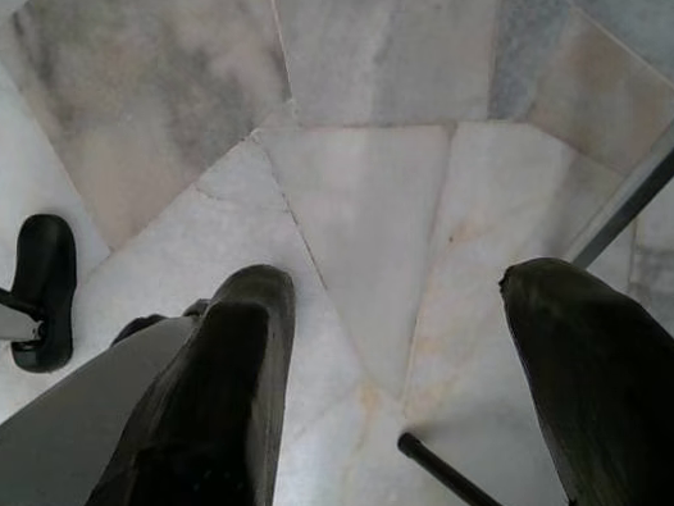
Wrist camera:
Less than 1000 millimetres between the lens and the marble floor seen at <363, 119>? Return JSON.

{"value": true}

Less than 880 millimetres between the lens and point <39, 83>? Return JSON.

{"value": true}

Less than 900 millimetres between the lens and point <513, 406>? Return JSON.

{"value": true}

